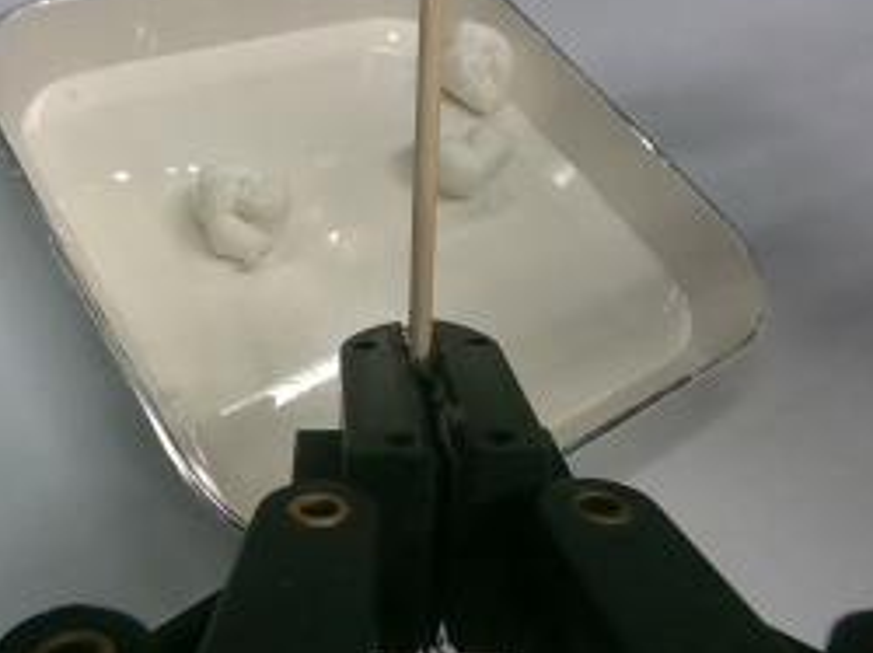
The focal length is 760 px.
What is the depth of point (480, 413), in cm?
8.4
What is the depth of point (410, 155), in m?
0.203
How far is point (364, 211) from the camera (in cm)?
18.8
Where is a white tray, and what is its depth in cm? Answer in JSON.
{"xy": [155, 78], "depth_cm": 19.5}
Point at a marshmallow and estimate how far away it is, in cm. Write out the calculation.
Pixel: (235, 197)
Endpoints: (188, 193), (276, 228)
Span in pixels = √((276 - 188)² + (228 - 193)²) = 95 px
Actual span ≈ 2.1 cm
Distance = focal length · actual span / span in pixels = 760 · 2.1 / 95 = 16.8 cm
